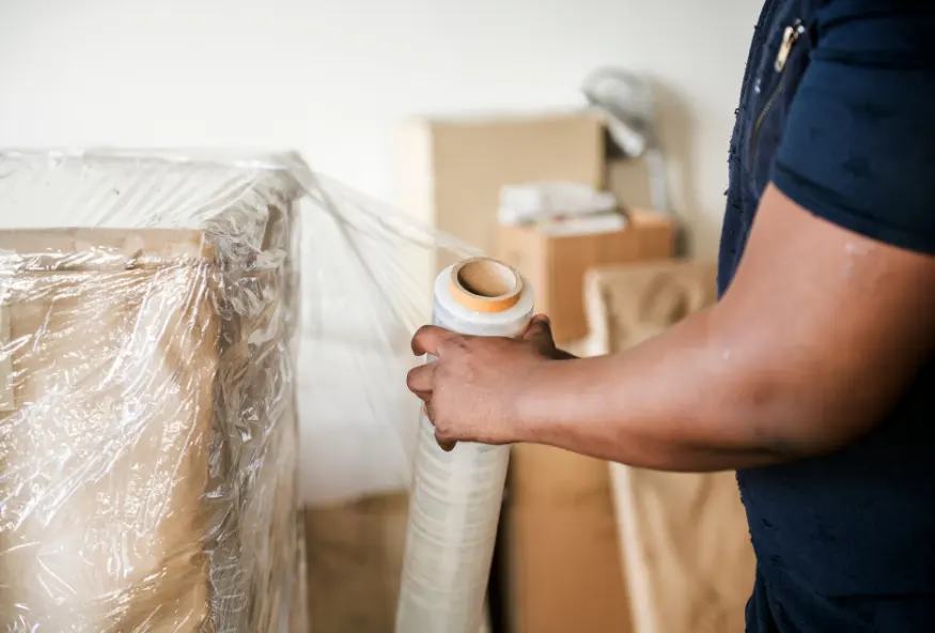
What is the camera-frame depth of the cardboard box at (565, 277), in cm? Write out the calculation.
Opposite edges: (495, 252), (673, 252)
Actual size across the line of sight ~ 39.0 cm
Apparent size = 673 - 495 = 178 px
Focal length ~ 730 px
Distance from the camera = focal length * actual size / apparent size = 730 * 39.0 / 178 = 159.9 cm
